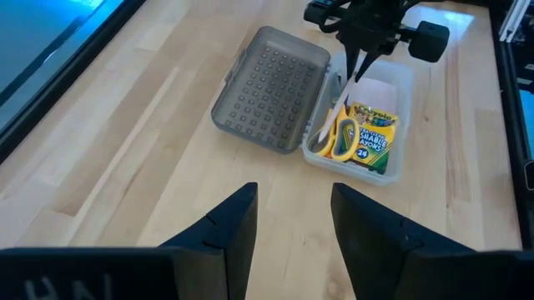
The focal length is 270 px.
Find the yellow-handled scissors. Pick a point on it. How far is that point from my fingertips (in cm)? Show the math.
Where the fingertips would meet: pixel (294, 200), depth ≈ 11.0 cm
Yellow-handled scissors: pixel (336, 147), depth ≈ 36.6 cm
Ahead = object depth - fingertip depth = 36.6 - 11.0 = 25.6 cm
Right of the fingertips ≈ 8.1 cm
Down from the fingertips ≈ -2.7 cm
Total distance = √(ahead² + right² + down²) = √(25.6² + 8.1² + (-2.7)²) = 27.0 cm
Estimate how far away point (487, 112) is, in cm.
45.4
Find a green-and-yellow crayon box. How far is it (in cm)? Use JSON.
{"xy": [377, 121], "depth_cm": 38.7}
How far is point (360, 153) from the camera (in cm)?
36.5
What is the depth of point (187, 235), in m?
0.066
